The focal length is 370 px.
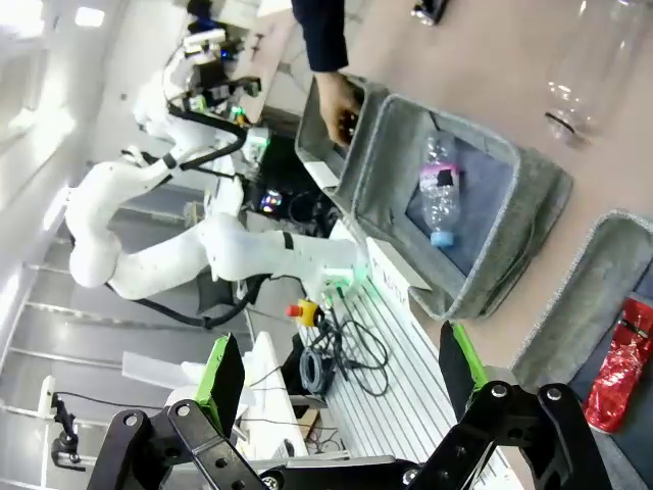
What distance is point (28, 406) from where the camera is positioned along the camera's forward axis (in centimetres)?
208.5

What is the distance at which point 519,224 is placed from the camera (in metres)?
0.360

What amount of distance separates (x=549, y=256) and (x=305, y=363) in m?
0.813

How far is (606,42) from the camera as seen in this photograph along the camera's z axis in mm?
309

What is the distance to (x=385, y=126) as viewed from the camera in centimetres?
55.7

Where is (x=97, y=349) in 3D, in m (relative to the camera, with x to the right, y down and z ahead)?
(-2.205, 0.938, 3.019)

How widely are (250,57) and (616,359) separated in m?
2.534

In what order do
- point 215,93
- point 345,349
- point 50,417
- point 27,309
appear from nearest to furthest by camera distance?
point 50,417 → point 215,93 → point 345,349 → point 27,309

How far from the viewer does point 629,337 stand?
0.814 ft

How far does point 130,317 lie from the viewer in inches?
139.79

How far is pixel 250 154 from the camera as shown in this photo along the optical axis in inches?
78.55

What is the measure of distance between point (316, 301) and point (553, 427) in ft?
3.209

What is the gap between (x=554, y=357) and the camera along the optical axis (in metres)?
0.339

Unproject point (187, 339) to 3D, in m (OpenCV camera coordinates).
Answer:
(-1.526, 0.956, 3.803)

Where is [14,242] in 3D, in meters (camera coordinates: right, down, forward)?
(-2.923, -0.090, 2.602)

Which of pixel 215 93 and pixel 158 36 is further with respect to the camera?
pixel 158 36

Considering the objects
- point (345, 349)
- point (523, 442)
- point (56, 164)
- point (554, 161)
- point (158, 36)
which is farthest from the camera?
point (158, 36)

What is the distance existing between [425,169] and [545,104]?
202 mm

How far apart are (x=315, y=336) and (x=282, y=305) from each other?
6.302ft

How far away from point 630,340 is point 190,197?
5561 millimetres

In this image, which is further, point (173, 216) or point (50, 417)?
point (173, 216)

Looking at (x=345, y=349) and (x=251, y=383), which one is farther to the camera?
(x=251, y=383)

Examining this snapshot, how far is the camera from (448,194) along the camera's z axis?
514 millimetres
